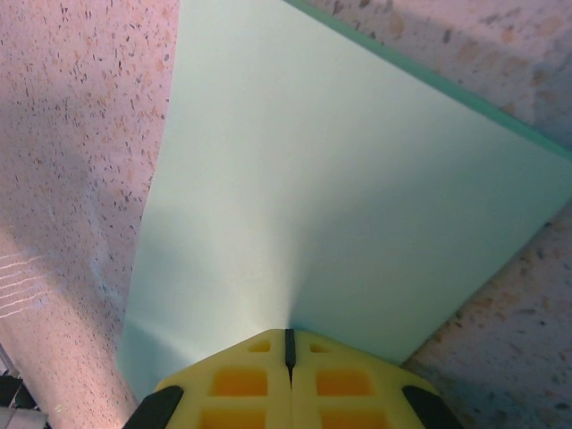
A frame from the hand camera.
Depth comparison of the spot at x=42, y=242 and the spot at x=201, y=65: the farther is the spot at x=42, y=242.
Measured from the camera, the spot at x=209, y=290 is 4.5 inches away.
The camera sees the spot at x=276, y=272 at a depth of 3.6 inches.
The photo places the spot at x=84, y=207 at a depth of 6.9 inches.
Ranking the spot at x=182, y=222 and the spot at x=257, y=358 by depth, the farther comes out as the spot at x=182, y=222.
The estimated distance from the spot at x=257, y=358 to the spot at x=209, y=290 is 1.9 inches.
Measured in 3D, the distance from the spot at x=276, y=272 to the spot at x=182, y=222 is 1.7 inches.
